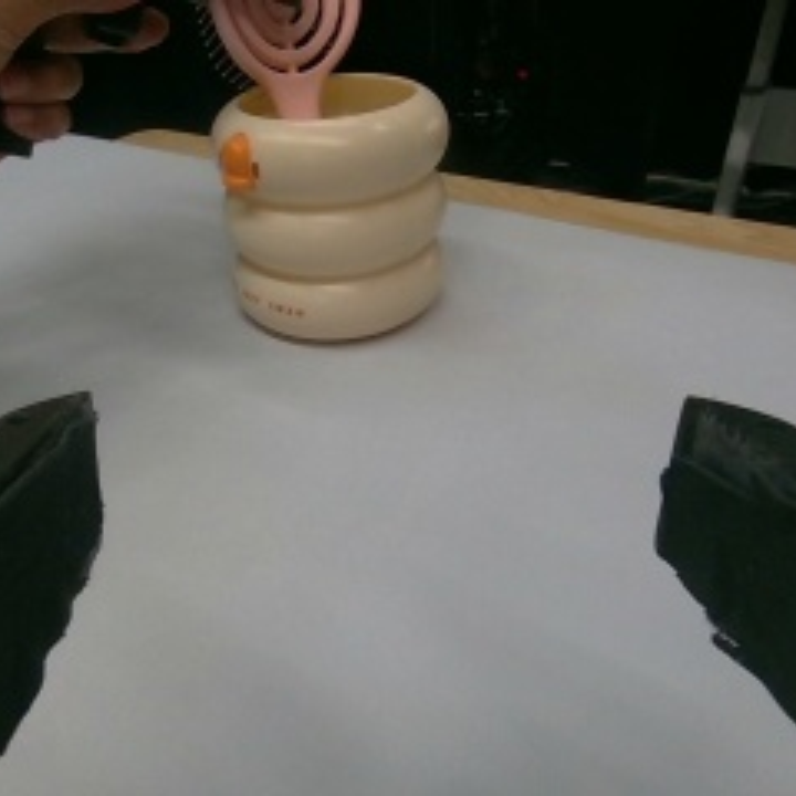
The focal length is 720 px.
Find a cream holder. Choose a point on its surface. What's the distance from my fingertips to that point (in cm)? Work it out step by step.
Where the fingertips would meet: at (364, 439), depth ≈ 11.2 cm
Cream holder: at (336, 190), depth ≈ 28.4 cm
Forward = object depth - fingertip depth = 28.4 - 11.2 = 17.2 cm
Right of the fingertips ≈ 0.3 cm
Down from the fingertips ≈ -8.8 cm
Straight-line distance = sqrt(forward^2 + right^2 + down^2) = sqrt(17.2^2 + 0.3^2 + (-8.8)^2) = 19.3 cm
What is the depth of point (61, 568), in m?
0.084
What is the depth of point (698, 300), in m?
0.333
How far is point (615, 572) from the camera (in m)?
0.213
